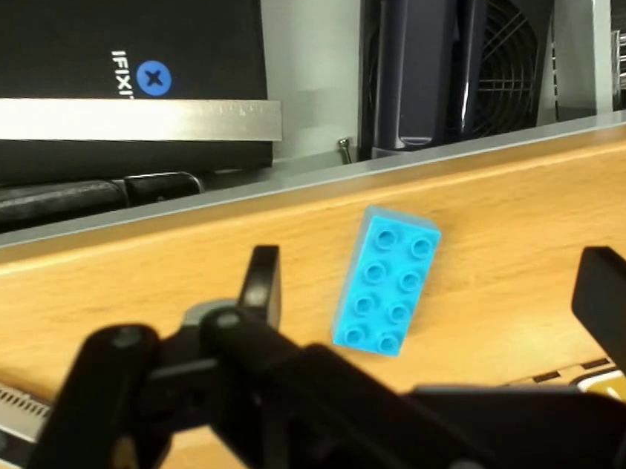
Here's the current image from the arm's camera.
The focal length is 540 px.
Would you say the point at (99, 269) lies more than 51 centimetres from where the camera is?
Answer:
no
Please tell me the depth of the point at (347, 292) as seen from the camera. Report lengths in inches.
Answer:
11.3 inches
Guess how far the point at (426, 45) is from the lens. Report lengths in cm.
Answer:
36.0 centimetres
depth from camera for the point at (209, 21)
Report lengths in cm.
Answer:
35.6 centimetres
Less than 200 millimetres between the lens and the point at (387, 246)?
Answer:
no
